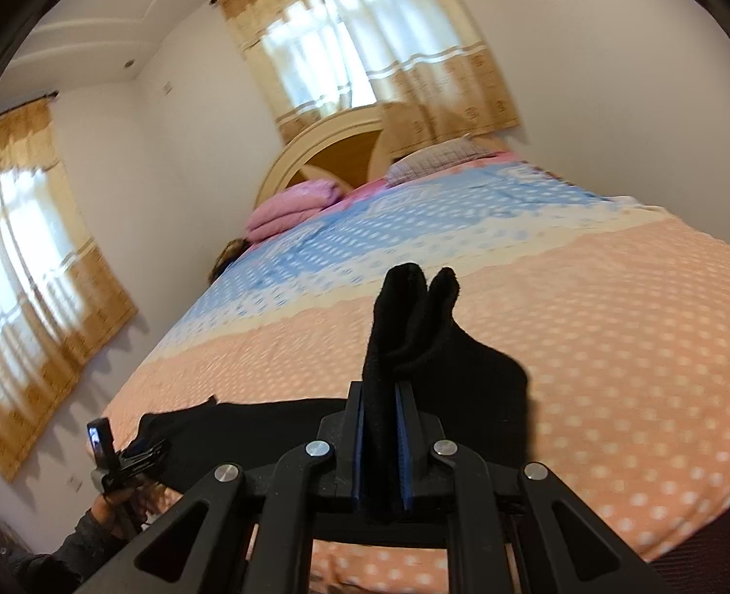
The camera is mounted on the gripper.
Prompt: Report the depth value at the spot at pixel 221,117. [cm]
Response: It's roughly 179.2 cm from the lens.

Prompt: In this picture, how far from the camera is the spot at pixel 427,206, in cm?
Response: Close to 92.7 cm.

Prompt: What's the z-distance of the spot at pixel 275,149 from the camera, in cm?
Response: It's 188.9 cm away.

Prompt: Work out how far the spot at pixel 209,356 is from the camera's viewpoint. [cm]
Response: I'd say 65.2 cm.

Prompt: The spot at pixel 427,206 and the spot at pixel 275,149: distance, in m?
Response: Roughly 1.495 m.

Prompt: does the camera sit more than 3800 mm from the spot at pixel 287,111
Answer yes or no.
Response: no

